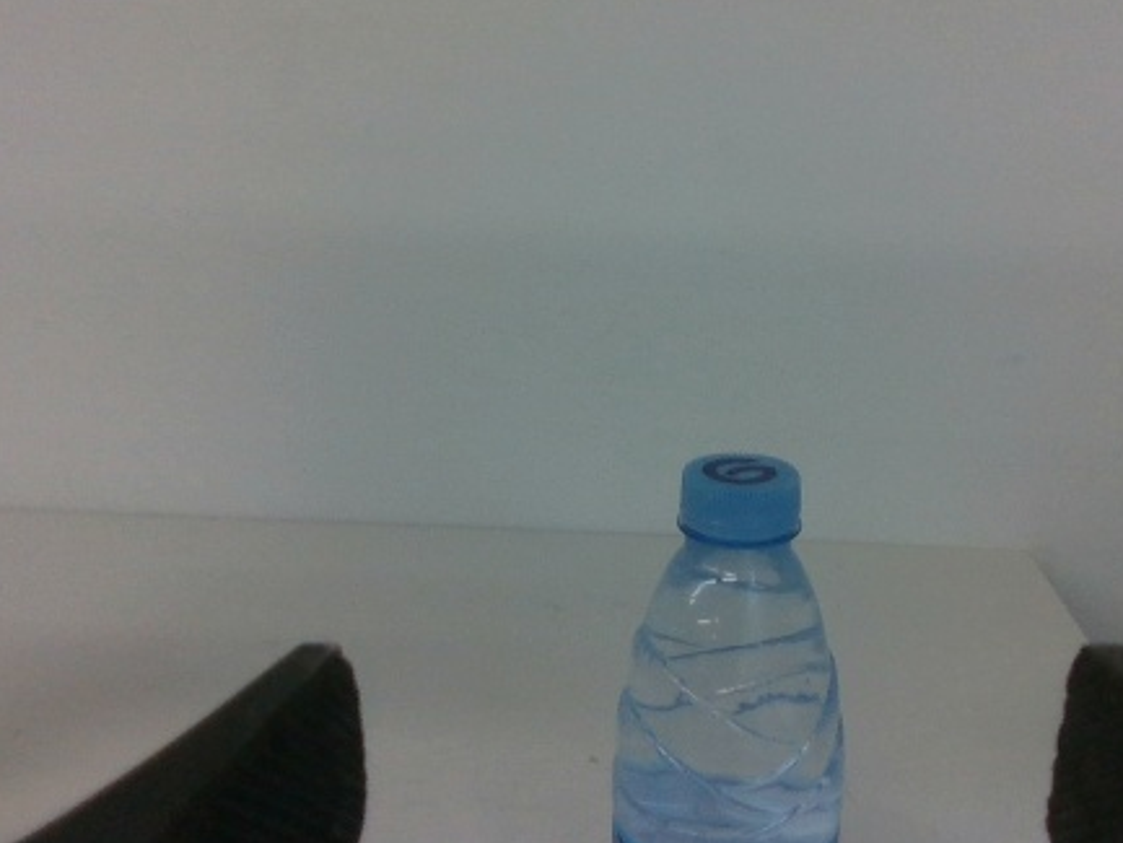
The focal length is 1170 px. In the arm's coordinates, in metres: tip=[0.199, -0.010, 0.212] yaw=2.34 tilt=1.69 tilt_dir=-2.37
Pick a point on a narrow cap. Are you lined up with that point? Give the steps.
Narrow cap: pixel (740, 486)
Going straight down, the gripper lands: below the image
Error right in the image ≈ 0.015 m
Error up in the image ≈ 0.179 m
Image right, in the arm's axes = (cos(yaw), sin(yaw)) = (cos(2.34), sin(2.34)) = (-0.696, 0.718)
Image up, in the arm's axes = (-sin(yaw), cos(yaw)) = (-0.718, -0.696)
Move = error right * image right + error up * image up = 0.015 * (-0.696, 0.718) + 0.179 * (-0.718, -0.696) = (-0.139, -0.114) m
Goal = tip + move = (0.199, -0.010) + (-0.139, -0.114) = (0.060, -0.124) m
Distance to move = sqrt((-0.139)^2 + (-0.114)^2) = 0.180 m
Lined up (within 0.02 m)? 0.180 >= 0.02, so no
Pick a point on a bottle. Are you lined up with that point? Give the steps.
Bottle: pixel (727, 717)
Going straight down, the gripper lands: below the image
Error right in the image ≈ 0.011 m
Error up in the image ≈ 0.166 m
Image right, in the arm's axes = (cos(yaw), sin(yaw)) = (cos(2.34), sin(2.34)) = (-0.696, 0.718)
Image up, in the arm's axes = (-sin(yaw), cos(yaw)) = (-0.718, -0.696)
Move = error right * image right + error up * image up = 0.011 * (-0.696, 0.718) + 0.166 * (-0.718, -0.696) = (-0.127, -0.108) m
Goal = tip + move = (0.199, -0.010) + (-0.127, -0.108) = (0.072, -0.118) m
Distance to move = sqrt((-0.127)^2 + (-0.108)^2) = 0.167 m
Lined up (within 0.02 m)? 0.167 >= 0.02, so no
